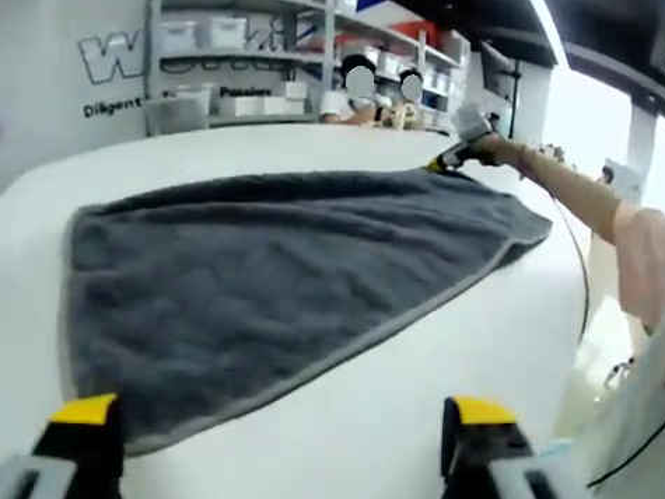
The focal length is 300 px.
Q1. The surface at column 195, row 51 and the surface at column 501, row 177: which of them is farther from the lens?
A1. surface at column 195, row 51

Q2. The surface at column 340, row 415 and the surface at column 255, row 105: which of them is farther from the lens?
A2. surface at column 255, row 105

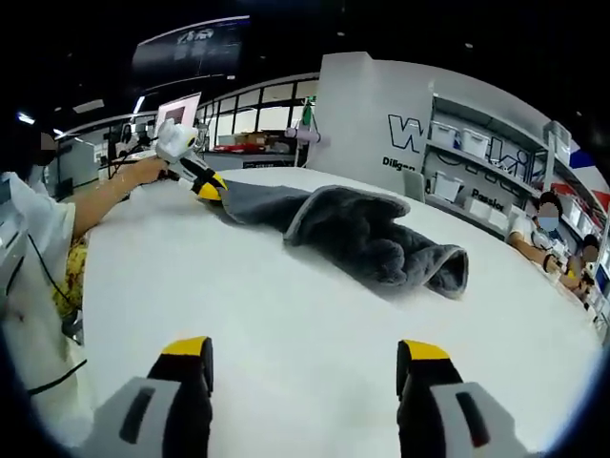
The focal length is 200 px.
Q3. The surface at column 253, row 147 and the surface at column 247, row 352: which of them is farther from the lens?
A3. surface at column 253, row 147

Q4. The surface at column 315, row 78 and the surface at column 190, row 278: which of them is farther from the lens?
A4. surface at column 315, row 78

